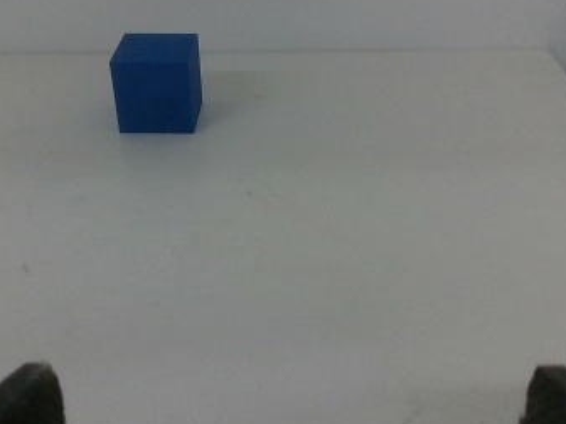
| foreground pick, the blue cube @ x=157, y=81 vs the surface at x=302, y=369 | The surface at x=302, y=369. |
| 3D dist the surface at x=167, y=288 to the blue cube @ x=157, y=81 | 16.9cm. |
| distance from camera to the surface at x=290, y=275 | 38.8cm. |
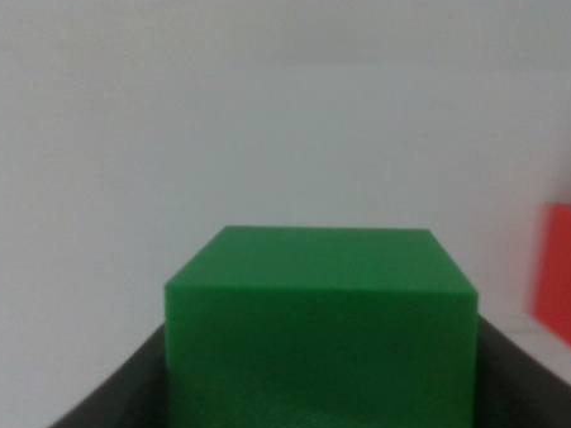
| foreground pick, the green cube @ x=322, y=331 vs the surface at x=228, y=131 | The green cube @ x=322, y=331. |
| 3D dist the green cube @ x=322, y=331 to the surface at x=291, y=60 | 16.4cm. |
| distance from camera to the surface at x=333, y=171 | 24.4cm. |
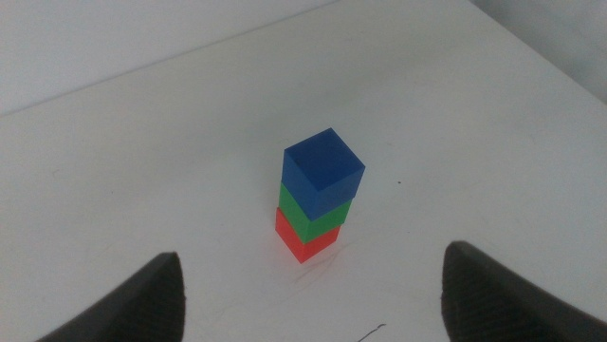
| foreground pick, the blue cube @ x=322, y=171 vs the surface at x=62, y=152 | The blue cube @ x=322, y=171. |
| 3D dist the blue cube @ x=322, y=171 to the surface at x=77, y=92 | 43.5cm. |
| distance from camera to the surface at x=385, y=318 | 44.5cm. |
